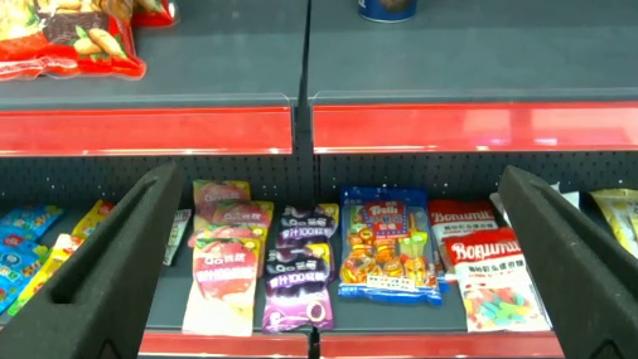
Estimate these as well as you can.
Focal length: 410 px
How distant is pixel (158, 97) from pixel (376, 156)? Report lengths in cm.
47.9

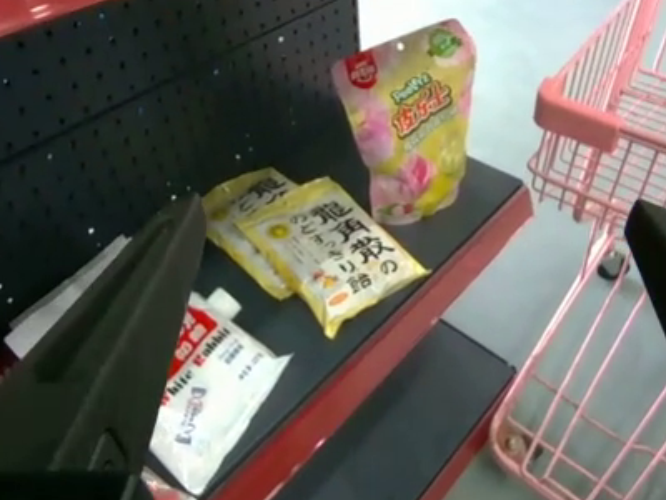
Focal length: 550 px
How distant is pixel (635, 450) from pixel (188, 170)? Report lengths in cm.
83.8

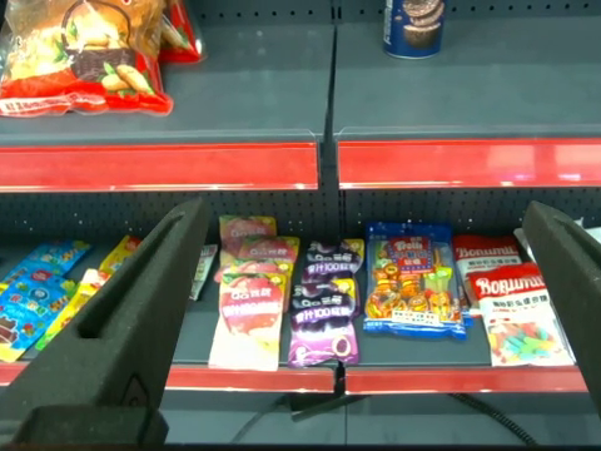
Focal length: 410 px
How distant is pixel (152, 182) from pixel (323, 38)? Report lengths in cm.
29.3

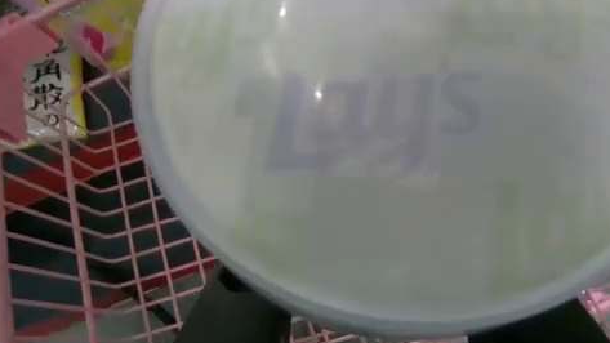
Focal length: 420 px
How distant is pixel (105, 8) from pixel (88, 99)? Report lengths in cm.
12.7

